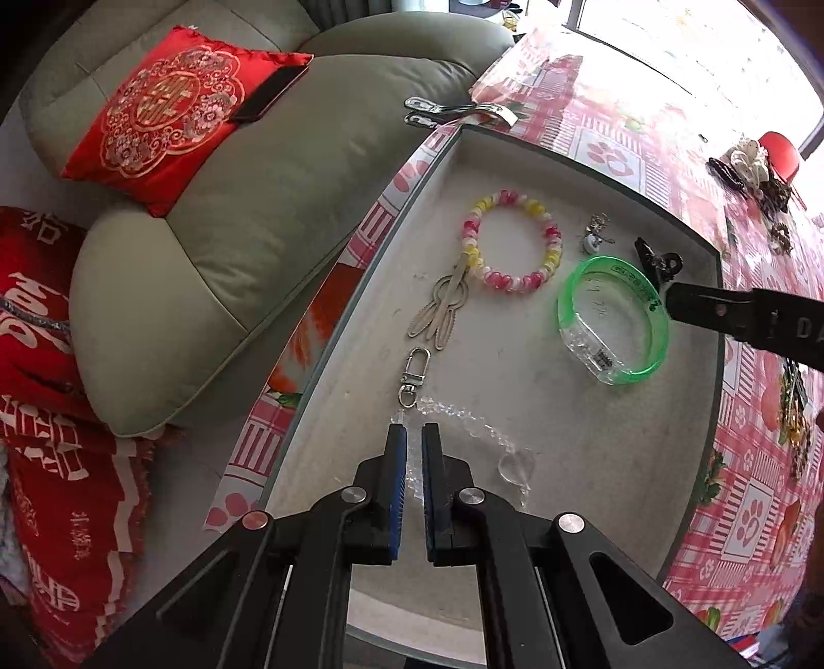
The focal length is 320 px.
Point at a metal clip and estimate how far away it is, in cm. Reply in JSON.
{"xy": [410, 382], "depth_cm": 16.1}
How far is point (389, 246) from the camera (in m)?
0.149
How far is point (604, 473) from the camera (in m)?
0.145
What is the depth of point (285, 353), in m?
0.159
